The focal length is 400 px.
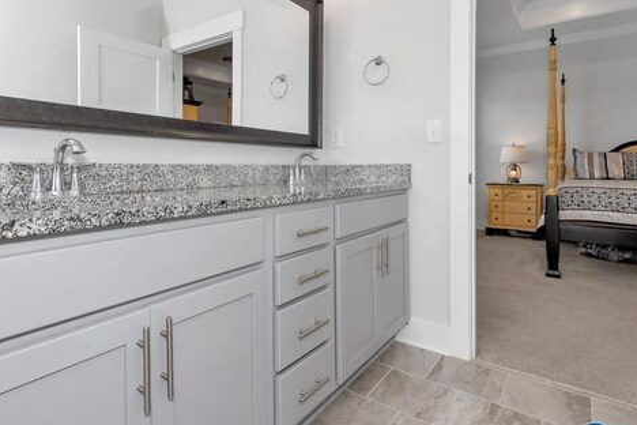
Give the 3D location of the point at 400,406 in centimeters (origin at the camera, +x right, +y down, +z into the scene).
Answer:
(32, 77, 170)

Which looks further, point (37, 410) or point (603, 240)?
point (603, 240)

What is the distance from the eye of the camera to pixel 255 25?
75.2 inches

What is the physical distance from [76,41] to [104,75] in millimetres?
129

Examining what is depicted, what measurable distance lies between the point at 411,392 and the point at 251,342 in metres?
0.95

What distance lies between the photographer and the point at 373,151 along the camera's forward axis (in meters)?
2.30

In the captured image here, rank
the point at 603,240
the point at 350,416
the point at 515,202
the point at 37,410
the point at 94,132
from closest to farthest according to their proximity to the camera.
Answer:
the point at 37,410 < the point at 94,132 < the point at 350,416 < the point at 603,240 < the point at 515,202

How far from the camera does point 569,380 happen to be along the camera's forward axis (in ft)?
6.45

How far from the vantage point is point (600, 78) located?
17.3 feet

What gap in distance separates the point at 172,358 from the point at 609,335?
98.6 inches

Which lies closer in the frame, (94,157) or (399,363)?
(94,157)

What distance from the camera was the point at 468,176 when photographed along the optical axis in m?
2.03

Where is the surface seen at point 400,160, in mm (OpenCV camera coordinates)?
(440, -293, 2219)

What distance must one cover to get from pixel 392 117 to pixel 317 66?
53cm

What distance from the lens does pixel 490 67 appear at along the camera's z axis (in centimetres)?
594

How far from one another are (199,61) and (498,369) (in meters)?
1.96

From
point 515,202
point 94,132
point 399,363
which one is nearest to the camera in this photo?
point 94,132

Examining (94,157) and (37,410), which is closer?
(37,410)

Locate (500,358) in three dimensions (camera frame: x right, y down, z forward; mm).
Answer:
(881, 710, 2129)

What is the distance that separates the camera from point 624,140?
5208mm

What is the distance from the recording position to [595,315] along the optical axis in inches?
109

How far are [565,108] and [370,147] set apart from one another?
4.43 m

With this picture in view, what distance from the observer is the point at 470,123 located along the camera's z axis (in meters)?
2.01
